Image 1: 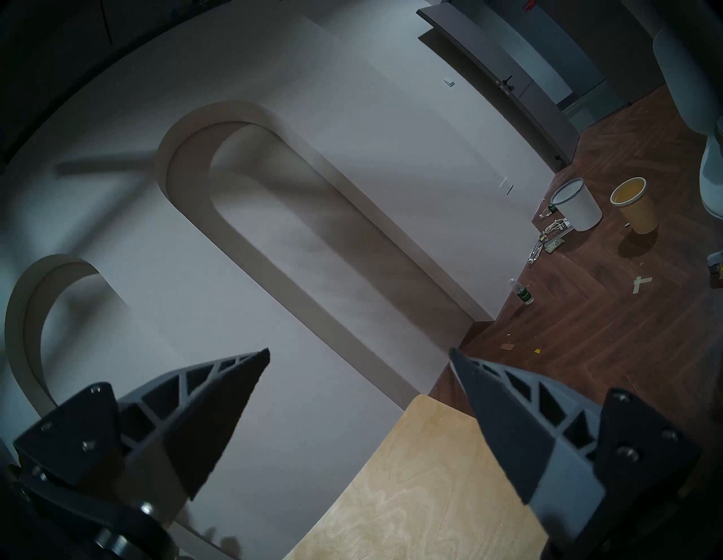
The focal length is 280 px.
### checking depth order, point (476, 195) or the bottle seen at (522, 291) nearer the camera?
The bottle seen at (522, 291) is nearer.

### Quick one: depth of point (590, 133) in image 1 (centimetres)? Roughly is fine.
The camera is 239 cm from point (590, 133) in image 1.

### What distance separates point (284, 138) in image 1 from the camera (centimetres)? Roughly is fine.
I'd say 166 cm.

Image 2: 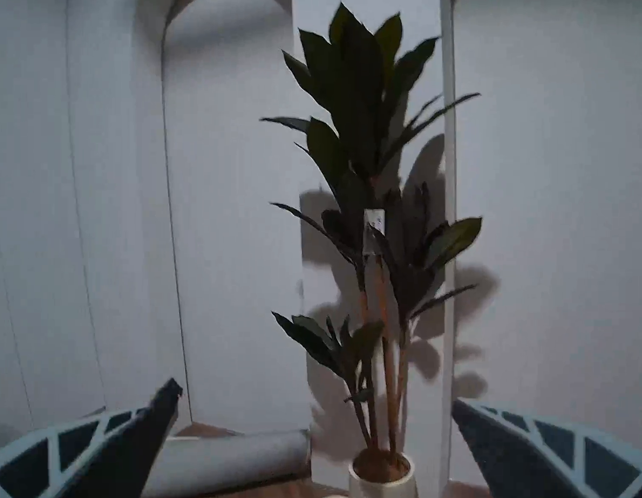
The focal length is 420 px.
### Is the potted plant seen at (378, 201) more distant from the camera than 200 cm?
Nope.

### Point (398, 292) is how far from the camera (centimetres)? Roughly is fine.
Maybe 120 cm.

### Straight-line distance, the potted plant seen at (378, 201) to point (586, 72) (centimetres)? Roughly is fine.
~75 cm

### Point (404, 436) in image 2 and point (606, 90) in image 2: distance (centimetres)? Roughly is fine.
Looks like 128 cm.

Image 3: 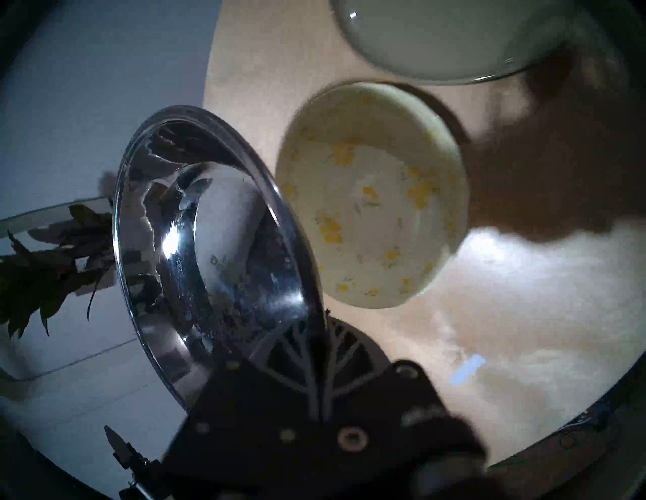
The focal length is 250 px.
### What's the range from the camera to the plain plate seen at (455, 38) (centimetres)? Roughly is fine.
The camera is 14 cm from the plain plate seen at (455, 38).

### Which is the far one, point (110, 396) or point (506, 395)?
point (110, 396)

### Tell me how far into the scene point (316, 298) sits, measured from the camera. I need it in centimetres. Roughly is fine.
It's about 9 cm away.

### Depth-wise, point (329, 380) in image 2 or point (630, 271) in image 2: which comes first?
The closer one is point (630, 271) in image 2.

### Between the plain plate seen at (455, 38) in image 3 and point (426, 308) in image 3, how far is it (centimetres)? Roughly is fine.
roughly 21 cm

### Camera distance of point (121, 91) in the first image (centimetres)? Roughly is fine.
That's 128 cm.

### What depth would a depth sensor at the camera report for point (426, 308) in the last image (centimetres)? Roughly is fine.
The depth is 22 cm.

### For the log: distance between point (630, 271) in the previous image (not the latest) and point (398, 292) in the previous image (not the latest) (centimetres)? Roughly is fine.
It's about 72 cm.

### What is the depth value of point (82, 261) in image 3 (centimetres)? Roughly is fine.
100 cm.

